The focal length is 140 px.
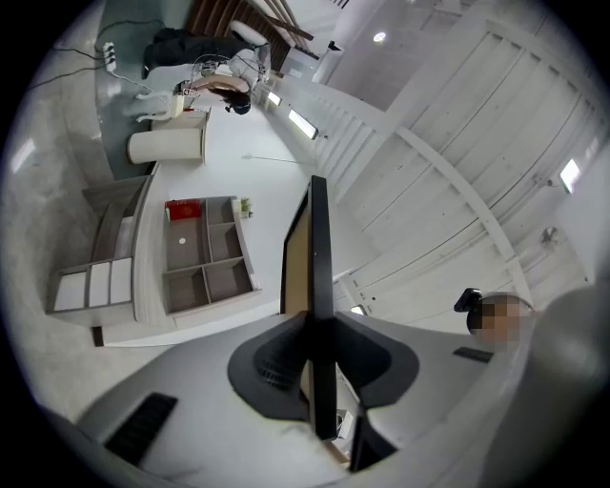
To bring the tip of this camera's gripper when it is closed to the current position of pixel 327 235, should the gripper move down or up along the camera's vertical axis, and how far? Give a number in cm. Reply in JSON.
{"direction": "up", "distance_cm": 5.9}

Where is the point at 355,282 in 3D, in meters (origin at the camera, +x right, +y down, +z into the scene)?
(0.761, 0.688, 2.354)

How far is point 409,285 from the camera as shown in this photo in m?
1.610

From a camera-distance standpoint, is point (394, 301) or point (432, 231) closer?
point (432, 231)

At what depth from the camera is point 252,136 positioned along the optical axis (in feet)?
7.527

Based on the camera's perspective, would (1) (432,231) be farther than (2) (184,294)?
Yes

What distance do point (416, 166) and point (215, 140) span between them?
2.876 metres

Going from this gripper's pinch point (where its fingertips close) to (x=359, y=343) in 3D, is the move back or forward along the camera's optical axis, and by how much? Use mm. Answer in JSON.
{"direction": "back", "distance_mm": 39}

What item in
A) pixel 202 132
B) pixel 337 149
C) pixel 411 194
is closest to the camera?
pixel 202 132

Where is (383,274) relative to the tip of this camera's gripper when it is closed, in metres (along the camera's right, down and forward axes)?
(1.022, 0.411, 1.793)

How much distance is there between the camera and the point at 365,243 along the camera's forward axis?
192.4cm

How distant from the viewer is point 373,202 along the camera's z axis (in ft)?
6.004

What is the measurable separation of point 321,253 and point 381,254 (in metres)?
2.019

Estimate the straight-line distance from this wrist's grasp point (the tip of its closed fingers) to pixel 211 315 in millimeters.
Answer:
1059

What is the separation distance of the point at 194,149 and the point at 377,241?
7.772 ft

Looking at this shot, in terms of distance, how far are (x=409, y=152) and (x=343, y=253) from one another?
1416mm

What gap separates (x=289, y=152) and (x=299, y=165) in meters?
0.478

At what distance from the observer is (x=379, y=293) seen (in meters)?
1.998

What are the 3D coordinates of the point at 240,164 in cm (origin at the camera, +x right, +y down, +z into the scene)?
(-97.2, -107.4, 170.8)

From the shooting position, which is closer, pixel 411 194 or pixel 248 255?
pixel 248 255

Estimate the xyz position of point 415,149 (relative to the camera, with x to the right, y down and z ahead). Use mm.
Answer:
(1154, -1045, 1226)

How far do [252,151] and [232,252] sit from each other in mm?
1861

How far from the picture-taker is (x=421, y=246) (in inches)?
55.97

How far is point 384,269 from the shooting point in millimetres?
1881

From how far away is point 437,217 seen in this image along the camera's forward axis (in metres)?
1.229

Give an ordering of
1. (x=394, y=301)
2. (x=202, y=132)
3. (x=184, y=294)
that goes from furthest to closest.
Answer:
1. (x=394, y=301)
2. (x=202, y=132)
3. (x=184, y=294)

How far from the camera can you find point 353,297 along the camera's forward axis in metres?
2.405
